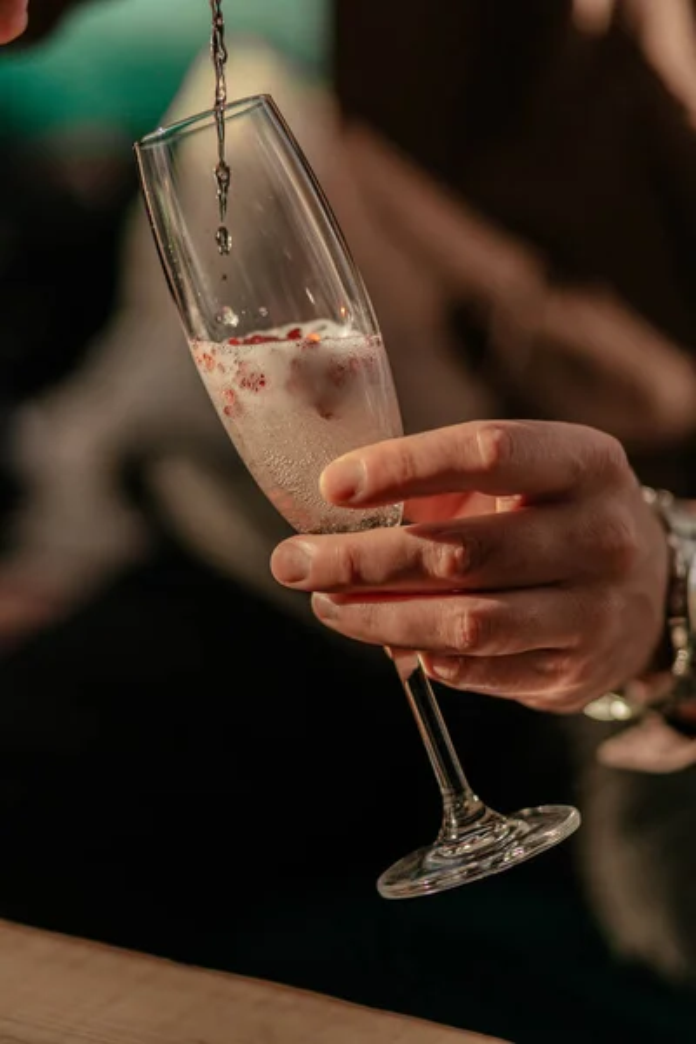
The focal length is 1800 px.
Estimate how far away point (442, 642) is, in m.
0.477
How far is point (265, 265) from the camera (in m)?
0.468
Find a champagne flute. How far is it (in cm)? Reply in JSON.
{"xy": [310, 402], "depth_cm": 45.4}
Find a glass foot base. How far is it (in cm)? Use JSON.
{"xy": [479, 851], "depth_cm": 48.4}
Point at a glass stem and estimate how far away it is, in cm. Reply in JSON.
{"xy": [439, 749], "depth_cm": 49.4}
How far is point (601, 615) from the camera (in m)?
0.526
